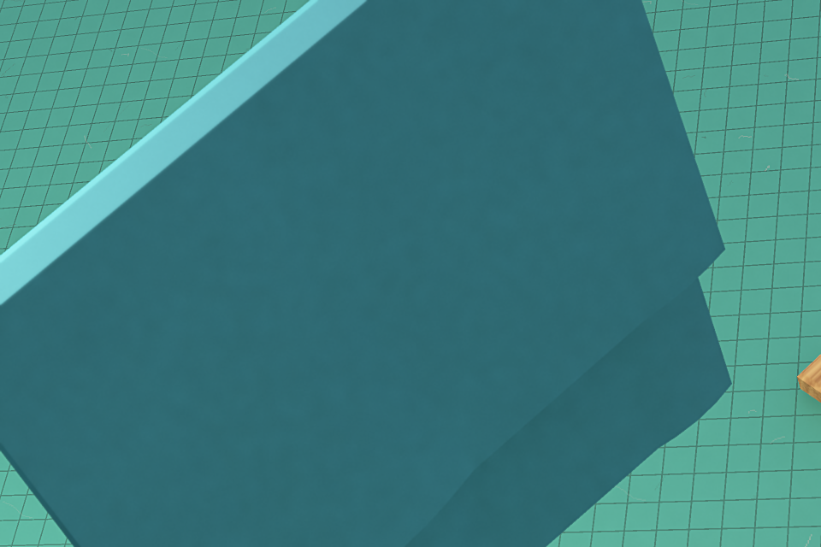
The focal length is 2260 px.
the point at <616, 479> depth estimate ... 0.67 m.
the point at <46, 369> depth estimate ... 0.48 m.
farther-by the point at <5, 237> vs the point at <729, 339> ... 0.16 m.
the point at <80, 326> z-depth ... 0.48 m.
the point at <729, 339> ↔ the point at <82, 467> distance ... 0.43 m.
camera-to-point at <663, 233> distance ... 0.59 m.
Distance (the point at <663, 233>, the point at <46, 369>) ... 0.18 m.
